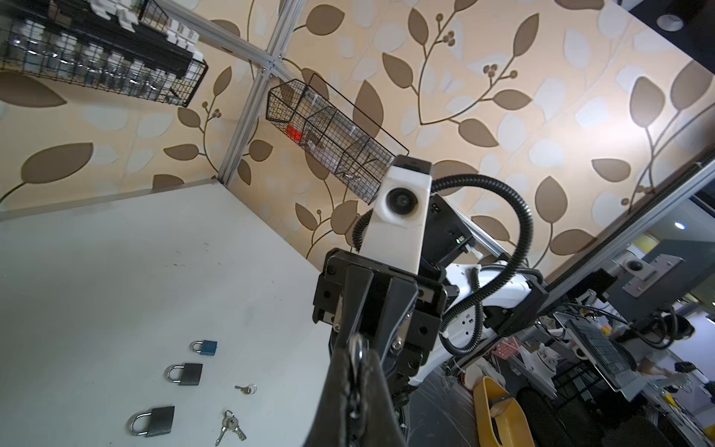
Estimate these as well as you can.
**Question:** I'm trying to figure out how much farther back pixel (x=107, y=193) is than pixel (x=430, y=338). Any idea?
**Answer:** 41.5 centimeters

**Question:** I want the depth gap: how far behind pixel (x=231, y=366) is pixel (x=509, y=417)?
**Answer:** 32.7 centimeters

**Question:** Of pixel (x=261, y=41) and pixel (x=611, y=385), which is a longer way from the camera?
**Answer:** pixel (x=261, y=41)

